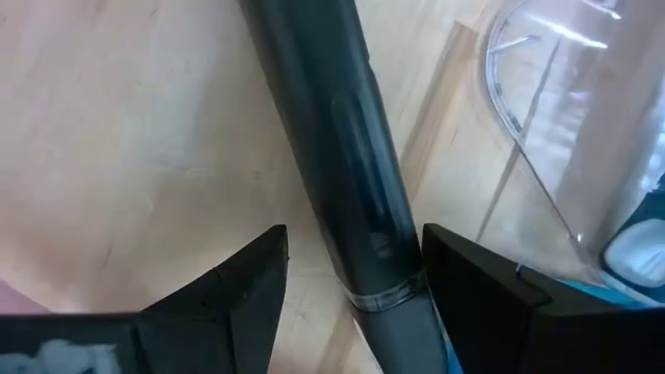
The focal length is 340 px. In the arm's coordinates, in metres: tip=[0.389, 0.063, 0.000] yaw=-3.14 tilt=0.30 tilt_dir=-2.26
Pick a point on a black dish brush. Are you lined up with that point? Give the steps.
Black dish brush: pixel (353, 208)
Spot straight below the gripper: (363, 243)
Gap right in the picture ≈ -0.004 m
Gap up in the picture ≈ 0.012 m
Picture right, in the arm's axes = (cos(yaw), sin(yaw)) = (cos(-3.14), sin(-3.14)) = (-1.000, -0.002)
Picture up, in the arm's axes = (-sin(yaw), cos(yaw)) = (0.002, -1.000)
Move = gap right * picture right + gap up * picture up = -0.004 * (-1.000, -0.002) + 0.012 * (0.002, -1.000) = (0.004, -0.012) m
Target = tip + move = (0.389, 0.063) + (0.004, -0.012) = (0.393, 0.051) m
Distance to move = sqrt(0.004^2 + (-0.012)^2) = 0.013 m
Lined up (within 0.02 m)? 0.013 < 0.02, so yes
